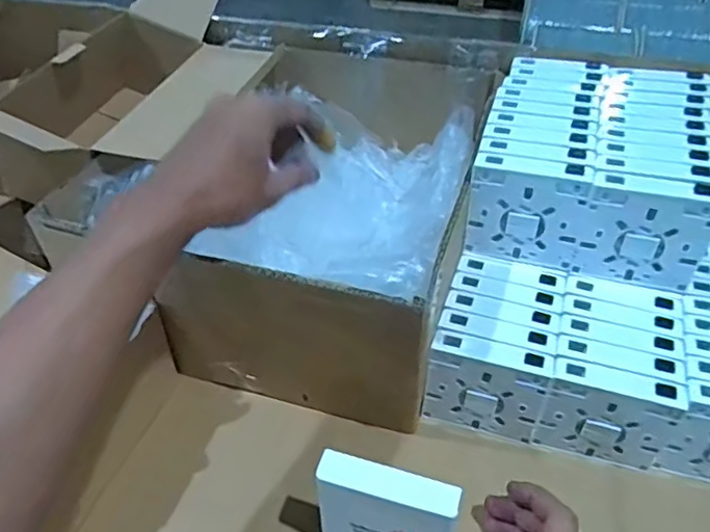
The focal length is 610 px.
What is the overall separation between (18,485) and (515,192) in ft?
1.20

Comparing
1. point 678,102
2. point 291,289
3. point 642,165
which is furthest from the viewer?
point 678,102

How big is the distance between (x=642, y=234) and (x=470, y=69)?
9.73 inches

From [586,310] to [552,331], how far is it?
0.126 feet

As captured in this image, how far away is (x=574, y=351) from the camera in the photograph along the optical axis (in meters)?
0.44

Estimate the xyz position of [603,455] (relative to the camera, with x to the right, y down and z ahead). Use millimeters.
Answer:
(187, 143, 463)

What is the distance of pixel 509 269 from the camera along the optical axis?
0.50m

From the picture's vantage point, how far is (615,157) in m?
0.46

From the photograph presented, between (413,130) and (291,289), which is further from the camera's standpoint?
(413,130)

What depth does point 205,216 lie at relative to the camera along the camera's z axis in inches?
13.75

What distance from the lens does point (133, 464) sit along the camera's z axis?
46.6cm

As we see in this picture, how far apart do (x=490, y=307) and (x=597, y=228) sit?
9.9 centimetres

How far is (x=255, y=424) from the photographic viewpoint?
1.607ft

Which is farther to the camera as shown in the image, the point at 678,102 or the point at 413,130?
the point at 413,130

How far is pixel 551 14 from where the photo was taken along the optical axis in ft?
7.64

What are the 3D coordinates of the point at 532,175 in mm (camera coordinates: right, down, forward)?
(131, -67, 452)

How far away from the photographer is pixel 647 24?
2250mm

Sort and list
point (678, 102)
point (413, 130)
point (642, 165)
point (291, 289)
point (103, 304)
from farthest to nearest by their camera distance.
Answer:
1. point (413, 130)
2. point (678, 102)
3. point (642, 165)
4. point (291, 289)
5. point (103, 304)

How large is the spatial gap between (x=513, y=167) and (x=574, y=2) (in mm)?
2248

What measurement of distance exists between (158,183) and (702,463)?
0.42 metres

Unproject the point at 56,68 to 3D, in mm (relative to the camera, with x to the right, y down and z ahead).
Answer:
(-276, -183, 561)

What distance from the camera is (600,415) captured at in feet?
1.42
